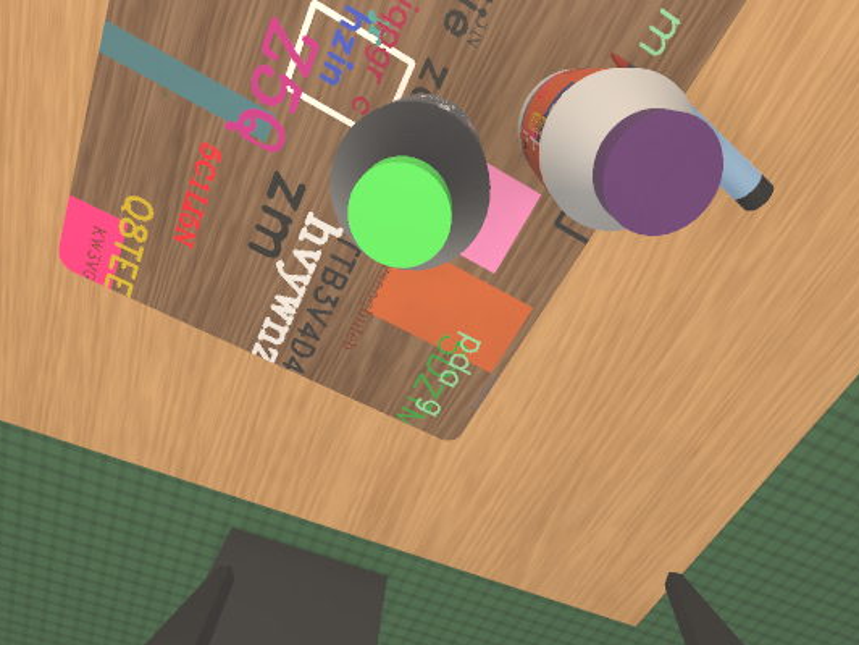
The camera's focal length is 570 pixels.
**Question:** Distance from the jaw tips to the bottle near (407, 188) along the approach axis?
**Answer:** The bottle near (407, 188): 9.4 cm.

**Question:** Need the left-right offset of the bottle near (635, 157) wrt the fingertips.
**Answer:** Around 4.6 cm to the right.

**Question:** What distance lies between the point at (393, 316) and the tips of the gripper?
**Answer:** 22.5 cm.

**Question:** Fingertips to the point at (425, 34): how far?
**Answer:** About 24.0 cm.

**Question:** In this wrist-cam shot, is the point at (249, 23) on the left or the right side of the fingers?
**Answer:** Left, I think.

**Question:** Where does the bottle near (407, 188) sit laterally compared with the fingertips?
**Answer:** Maybe 1.3 cm to the left.

